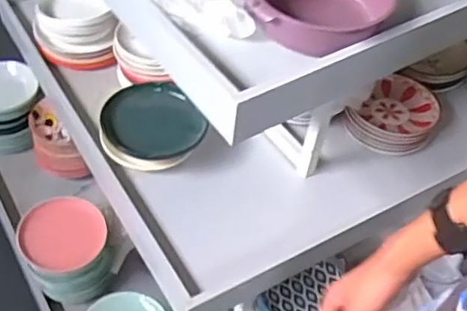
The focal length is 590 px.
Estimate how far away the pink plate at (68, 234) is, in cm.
137.4
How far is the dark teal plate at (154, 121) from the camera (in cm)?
120.7
